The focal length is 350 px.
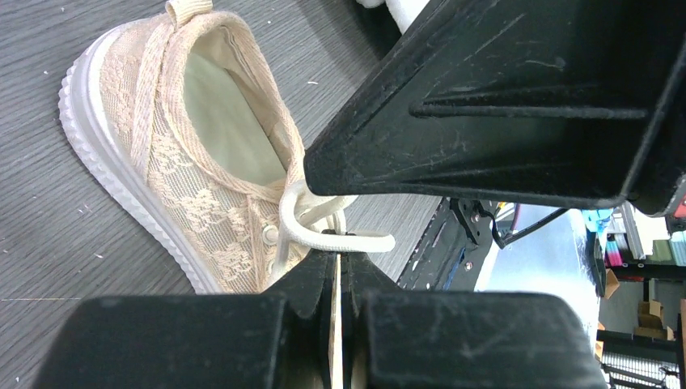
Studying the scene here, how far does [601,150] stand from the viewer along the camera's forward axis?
8.4 cm

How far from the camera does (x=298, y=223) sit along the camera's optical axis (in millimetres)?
109

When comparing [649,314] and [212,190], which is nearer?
[212,190]

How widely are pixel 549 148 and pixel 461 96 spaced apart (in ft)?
0.095

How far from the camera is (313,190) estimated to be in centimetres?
9.9

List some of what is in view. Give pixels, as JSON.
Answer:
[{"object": "long cream lace", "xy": [355, 240]}]

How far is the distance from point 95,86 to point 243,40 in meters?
0.057

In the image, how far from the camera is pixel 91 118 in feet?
0.430

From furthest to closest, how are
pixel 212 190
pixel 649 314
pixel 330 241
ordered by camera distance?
pixel 649 314 → pixel 212 190 → pixel 330 241

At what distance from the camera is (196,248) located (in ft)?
0.466

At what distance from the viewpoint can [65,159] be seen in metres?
0.156

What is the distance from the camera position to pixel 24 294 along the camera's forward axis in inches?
5.59

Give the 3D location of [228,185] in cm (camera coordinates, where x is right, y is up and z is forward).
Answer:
(-4.5, 0.5, 13.7)

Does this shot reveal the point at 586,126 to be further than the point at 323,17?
No

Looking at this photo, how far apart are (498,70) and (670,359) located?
3404 mm

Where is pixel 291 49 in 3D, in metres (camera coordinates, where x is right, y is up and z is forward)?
(-0.037, 0.108, 0.254)

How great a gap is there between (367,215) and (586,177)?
0.209 m

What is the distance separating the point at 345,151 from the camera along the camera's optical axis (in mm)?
92
